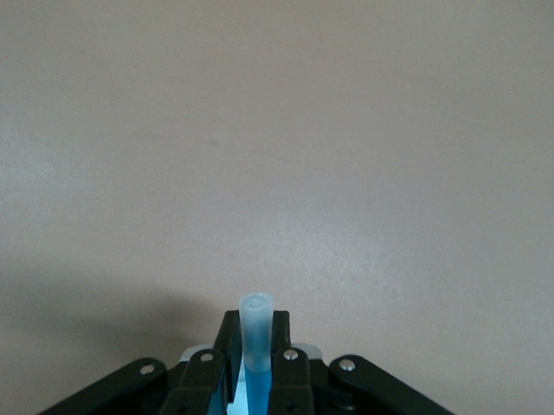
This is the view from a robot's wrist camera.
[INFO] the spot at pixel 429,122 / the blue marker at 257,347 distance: 28 centimetres
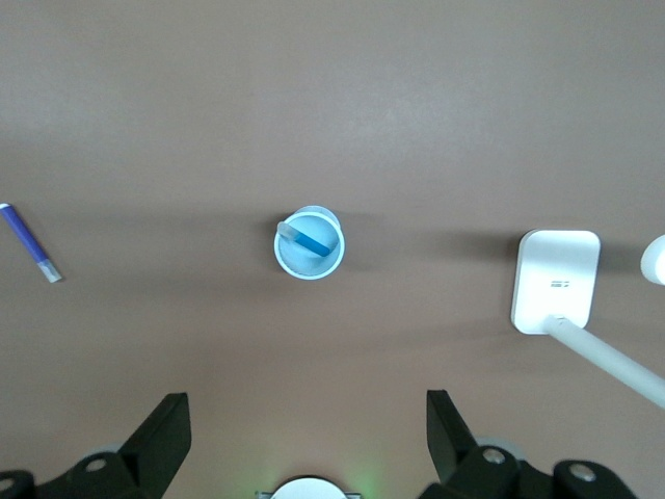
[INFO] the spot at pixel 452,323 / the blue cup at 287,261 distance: 29 centimetres
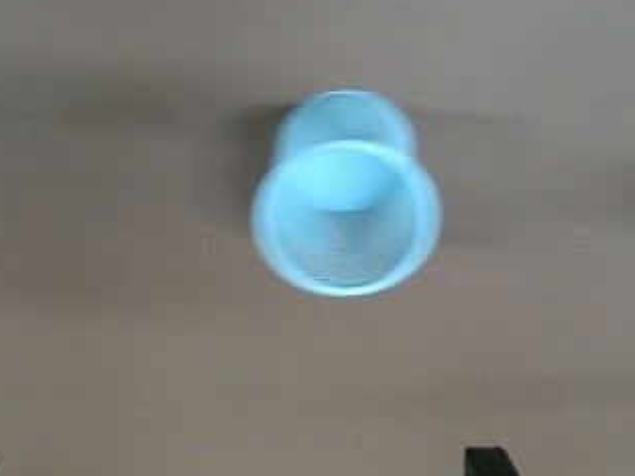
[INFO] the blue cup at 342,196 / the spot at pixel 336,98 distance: 6 centimetres
